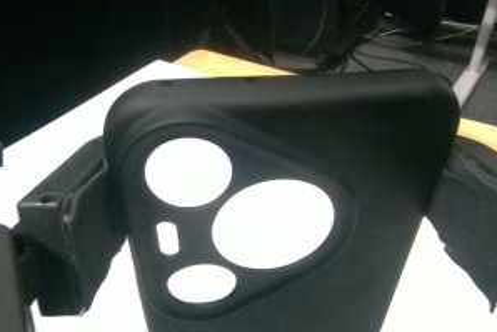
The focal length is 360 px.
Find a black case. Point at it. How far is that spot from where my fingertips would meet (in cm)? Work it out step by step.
Where the fingertips would meet: at (269, 152), depth: about 11.2 cm
Black case: at (351, 134), depth: about 7.6 cm
Ahead = object depth - fingertip depth = 7.6 - 11.2 = -3.6 cm
Right of the fingertips: about 1.4 cm
Down from the fingertips: about -0.6 cm
Total distance = sqrt(ahead^2 + right^2 + down^2) = sqrt((-3.6)^2 + 1.4^2 + (-0.6)^2) = 3.9 cm
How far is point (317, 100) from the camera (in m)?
0.07
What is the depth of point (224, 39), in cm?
163.0
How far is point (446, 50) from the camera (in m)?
1.77
